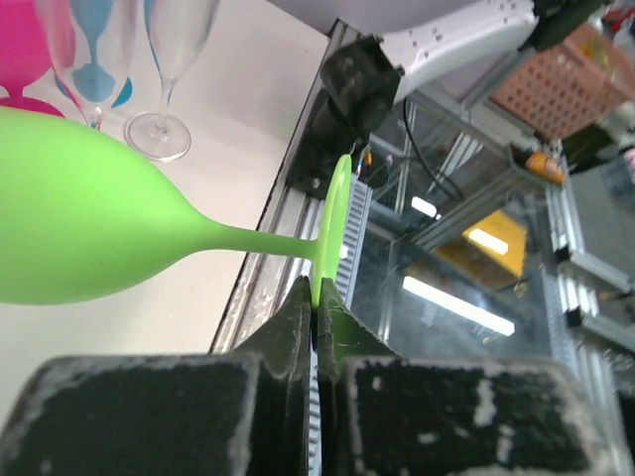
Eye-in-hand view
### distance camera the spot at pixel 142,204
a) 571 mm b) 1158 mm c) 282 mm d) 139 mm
d

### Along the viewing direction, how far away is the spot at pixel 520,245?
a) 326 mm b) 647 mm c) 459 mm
b

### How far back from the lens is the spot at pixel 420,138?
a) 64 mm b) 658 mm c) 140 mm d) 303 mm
b

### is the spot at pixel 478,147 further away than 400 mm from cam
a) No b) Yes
b

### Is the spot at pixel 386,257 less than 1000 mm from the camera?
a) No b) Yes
b

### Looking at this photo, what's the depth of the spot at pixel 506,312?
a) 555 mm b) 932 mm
a

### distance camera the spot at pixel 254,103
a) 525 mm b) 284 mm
a

